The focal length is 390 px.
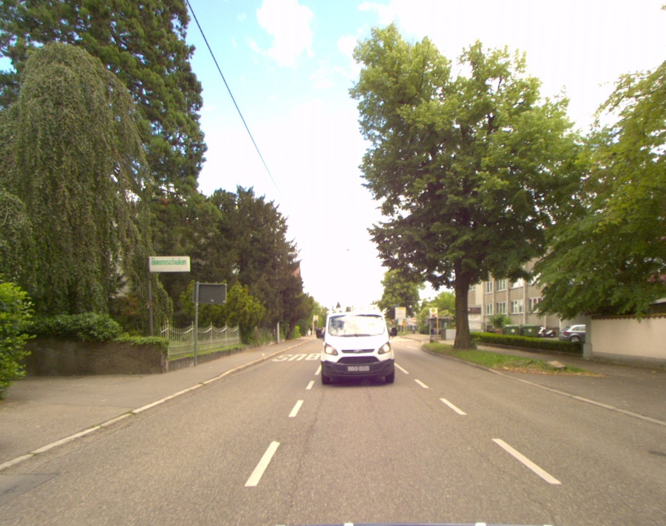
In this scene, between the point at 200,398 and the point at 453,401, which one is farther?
the point at 200,398

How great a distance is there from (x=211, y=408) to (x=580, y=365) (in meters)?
13.6

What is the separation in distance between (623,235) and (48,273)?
1950cm

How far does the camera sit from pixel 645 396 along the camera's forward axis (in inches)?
318

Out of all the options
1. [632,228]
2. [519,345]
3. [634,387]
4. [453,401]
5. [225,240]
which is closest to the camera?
[453,401]

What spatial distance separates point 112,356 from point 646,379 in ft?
51.9

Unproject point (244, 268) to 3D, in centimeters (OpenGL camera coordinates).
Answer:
(-676, -55, -3077)

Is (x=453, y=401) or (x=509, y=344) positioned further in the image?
(x=509, y=344)

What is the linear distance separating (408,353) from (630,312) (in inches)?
471

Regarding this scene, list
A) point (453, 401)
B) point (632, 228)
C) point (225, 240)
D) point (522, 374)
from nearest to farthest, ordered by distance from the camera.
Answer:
point (453, 401) < point (522, 374) < point (632, 228) < point (225, 240)

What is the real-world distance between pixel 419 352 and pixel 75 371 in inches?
687

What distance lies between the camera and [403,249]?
2029 cm

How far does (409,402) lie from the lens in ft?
25.9

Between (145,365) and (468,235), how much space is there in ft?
48.1

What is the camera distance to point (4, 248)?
9.22 m

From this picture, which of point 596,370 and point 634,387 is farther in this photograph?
point 596,370

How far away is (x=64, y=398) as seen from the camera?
28.9ft

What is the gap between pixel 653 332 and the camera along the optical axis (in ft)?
39.4

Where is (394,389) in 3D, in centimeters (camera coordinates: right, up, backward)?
(160, -325, -960)

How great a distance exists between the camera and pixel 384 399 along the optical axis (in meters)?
8.19

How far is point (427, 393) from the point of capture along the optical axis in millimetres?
9090

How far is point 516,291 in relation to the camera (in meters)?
47.9

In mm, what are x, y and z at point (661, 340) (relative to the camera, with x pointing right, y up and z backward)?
(10401, -2422, -11635)
